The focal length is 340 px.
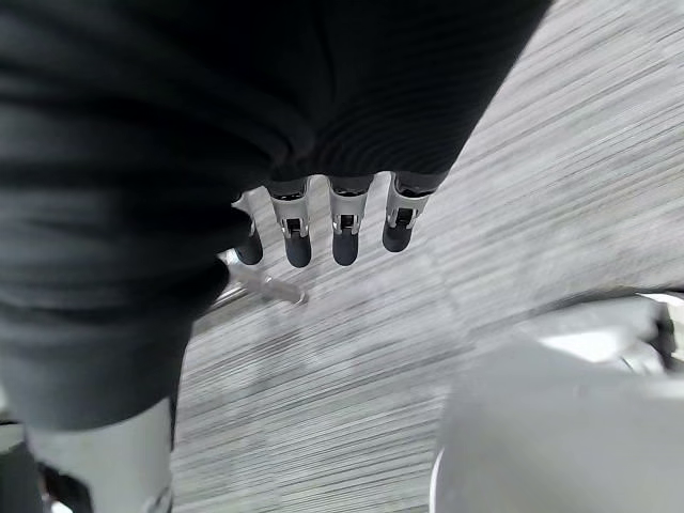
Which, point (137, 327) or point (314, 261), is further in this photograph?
point (314, 261)

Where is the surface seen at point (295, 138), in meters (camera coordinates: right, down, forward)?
(-0.006, -0.027, 0.067)

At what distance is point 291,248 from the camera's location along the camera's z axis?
170 mm

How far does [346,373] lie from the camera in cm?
71.4

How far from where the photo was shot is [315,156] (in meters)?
0.08

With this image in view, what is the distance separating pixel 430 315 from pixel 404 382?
13.8 centimetres

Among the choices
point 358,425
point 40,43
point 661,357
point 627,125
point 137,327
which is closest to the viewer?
point 40,43

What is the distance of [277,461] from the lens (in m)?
0.79

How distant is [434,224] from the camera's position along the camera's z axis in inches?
25.42

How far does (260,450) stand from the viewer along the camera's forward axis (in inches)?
31.93

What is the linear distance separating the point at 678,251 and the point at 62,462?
0.69 metres

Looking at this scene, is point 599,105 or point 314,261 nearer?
point 599,105

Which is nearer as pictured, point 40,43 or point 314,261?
point 40,43

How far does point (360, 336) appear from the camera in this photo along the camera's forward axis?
70.3cm

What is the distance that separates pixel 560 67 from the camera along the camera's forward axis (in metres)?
0.57

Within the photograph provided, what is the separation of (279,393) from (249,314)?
20.9cm

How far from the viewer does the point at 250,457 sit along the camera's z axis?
82.2cm

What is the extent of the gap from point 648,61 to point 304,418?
89.3cm

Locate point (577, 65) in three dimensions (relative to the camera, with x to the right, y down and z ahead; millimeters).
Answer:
(424, -350, 560)

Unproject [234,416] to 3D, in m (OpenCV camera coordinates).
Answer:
(-0.228, 0.361, 0.860)

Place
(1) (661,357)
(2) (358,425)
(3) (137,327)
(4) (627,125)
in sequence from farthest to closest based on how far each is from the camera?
(2) (358,425), (4) (627,125), (1) (661,357), (3) (137,327)

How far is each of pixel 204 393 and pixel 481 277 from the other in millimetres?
755

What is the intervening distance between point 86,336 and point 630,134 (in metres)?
0.72
